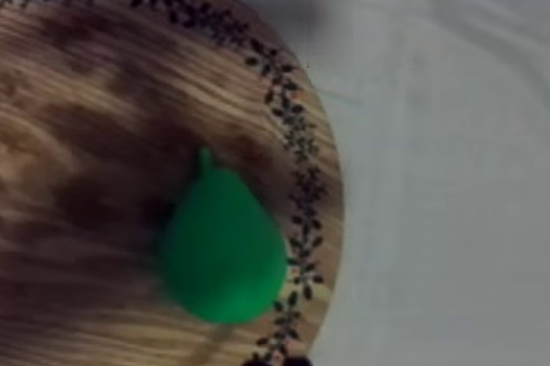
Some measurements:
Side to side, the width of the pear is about 6.1 cm.
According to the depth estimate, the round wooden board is 26.3 cm from the camera.
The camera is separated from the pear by 25.9 cm.
